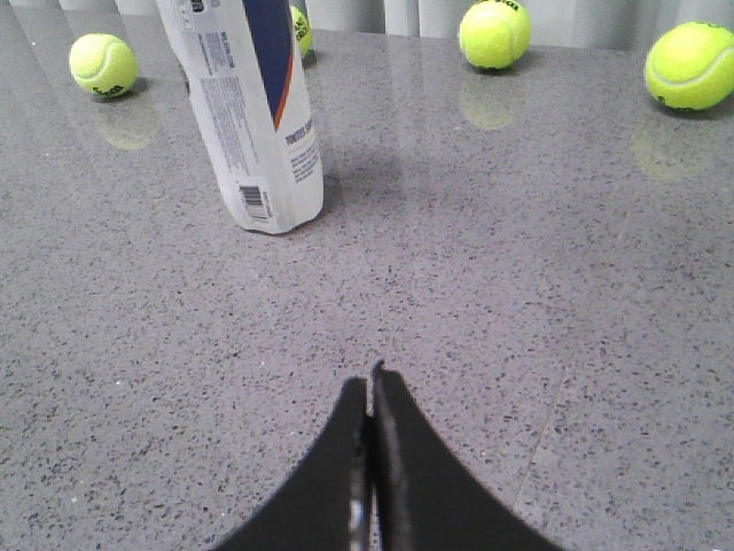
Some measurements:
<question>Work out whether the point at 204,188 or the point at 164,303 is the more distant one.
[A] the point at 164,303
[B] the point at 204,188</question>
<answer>B</answer>
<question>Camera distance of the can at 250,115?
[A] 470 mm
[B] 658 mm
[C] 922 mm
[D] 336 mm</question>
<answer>D</answer>
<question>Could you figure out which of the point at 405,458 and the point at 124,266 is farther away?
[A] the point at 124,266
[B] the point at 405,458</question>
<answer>A</answer>
